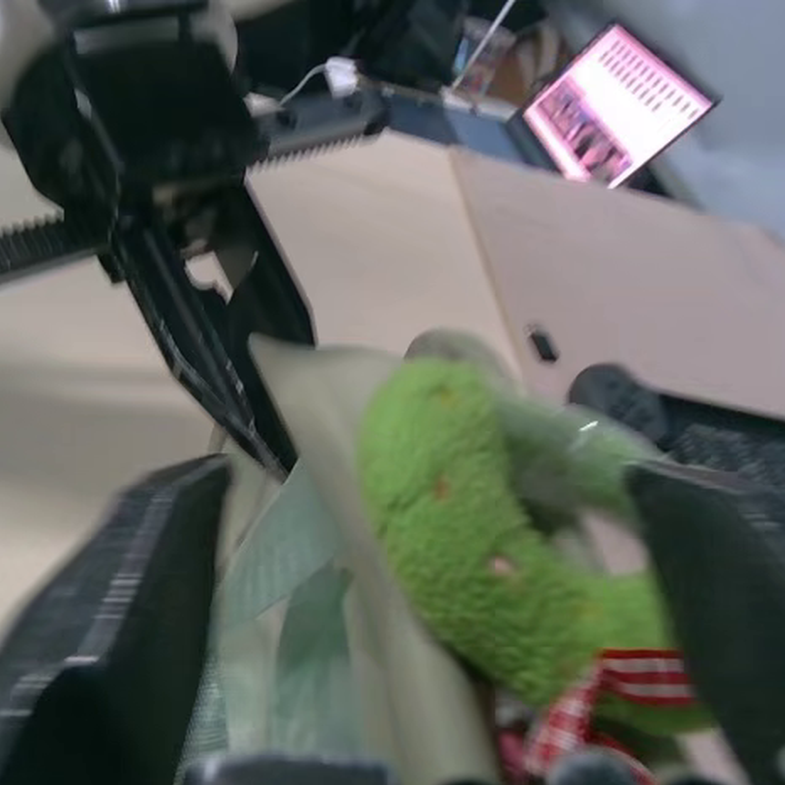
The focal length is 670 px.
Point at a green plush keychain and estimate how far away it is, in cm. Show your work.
Position in the image: (464, 459)
Edge pixels: (501, 384), (528, 701)
Size in the image = sqrt((528 - 501)^2 + (701 - 384)^2) = 318 px
Real size ≈ 4.5 cm
Distance = focal length * real size / size in the image = 670 * 4.5 / 318 = 9.5 cm
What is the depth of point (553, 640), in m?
0.088
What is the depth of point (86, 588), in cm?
6.5
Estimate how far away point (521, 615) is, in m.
0.088
